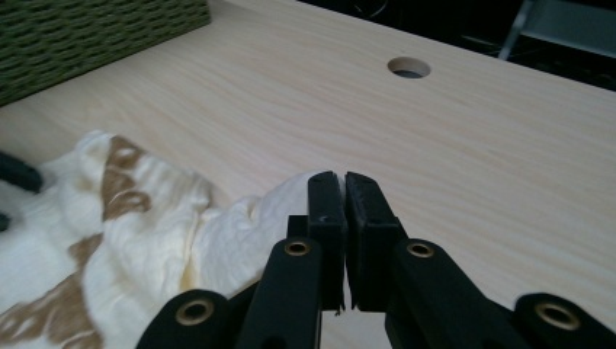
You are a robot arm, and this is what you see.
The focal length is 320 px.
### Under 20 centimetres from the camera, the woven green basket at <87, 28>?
no

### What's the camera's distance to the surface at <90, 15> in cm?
approximately 33.9 centimetres

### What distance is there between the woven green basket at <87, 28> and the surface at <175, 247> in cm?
approximately 30.1 centimetres

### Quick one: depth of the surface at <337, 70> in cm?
approximately 36.0 centimetres

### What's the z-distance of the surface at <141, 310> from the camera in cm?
approximately 18.5 centimetres

